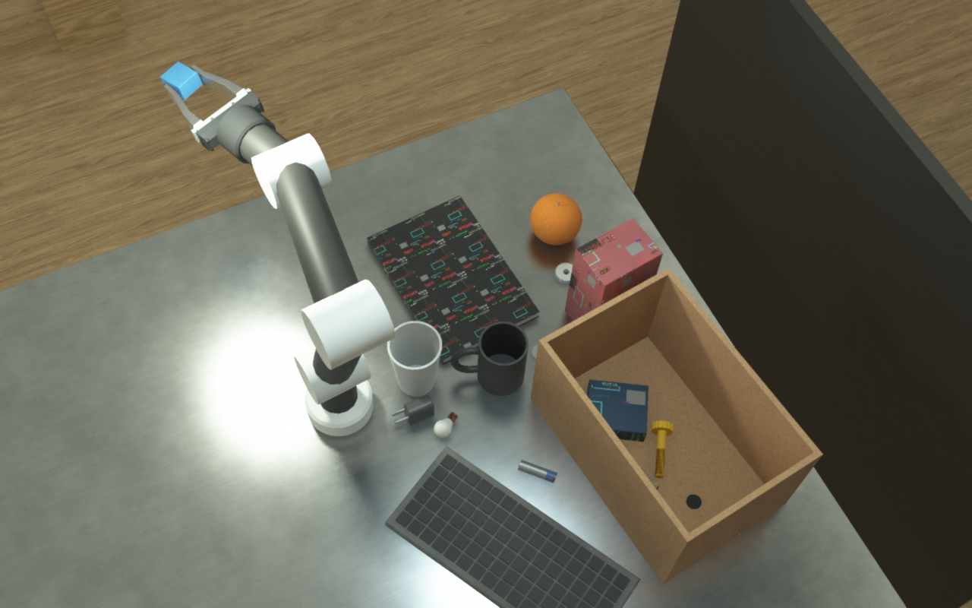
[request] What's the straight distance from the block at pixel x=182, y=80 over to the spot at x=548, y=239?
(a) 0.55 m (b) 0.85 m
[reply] a
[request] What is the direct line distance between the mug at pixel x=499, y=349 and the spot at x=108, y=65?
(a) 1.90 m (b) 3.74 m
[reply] a
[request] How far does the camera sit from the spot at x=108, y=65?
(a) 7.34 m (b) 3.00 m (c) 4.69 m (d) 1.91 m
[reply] b
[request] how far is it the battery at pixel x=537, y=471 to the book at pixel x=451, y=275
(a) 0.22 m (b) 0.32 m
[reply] b
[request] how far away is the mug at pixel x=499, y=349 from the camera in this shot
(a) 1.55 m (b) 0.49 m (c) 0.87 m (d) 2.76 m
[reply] a
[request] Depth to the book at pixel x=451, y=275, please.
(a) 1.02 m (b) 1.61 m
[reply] b
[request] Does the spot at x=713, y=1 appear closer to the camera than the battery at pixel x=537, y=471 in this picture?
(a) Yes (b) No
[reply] b
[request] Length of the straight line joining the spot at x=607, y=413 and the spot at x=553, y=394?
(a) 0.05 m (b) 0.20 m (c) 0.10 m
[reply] c
